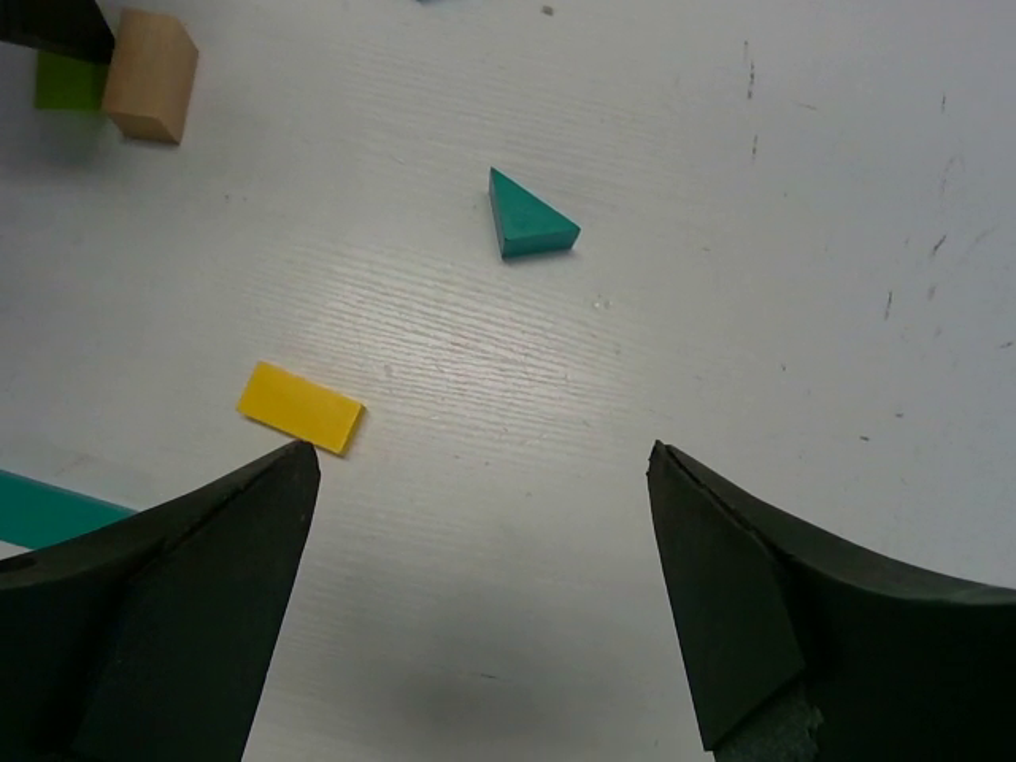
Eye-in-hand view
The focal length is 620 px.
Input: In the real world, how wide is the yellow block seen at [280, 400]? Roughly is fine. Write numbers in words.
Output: Two centimetres
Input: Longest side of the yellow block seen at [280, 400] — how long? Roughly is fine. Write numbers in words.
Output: Five centimetres
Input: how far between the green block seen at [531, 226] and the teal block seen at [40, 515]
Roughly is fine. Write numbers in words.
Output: Twenty-four centimetres
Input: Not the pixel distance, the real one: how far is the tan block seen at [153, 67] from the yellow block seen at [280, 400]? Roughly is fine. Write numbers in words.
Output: Sixteen centimetres
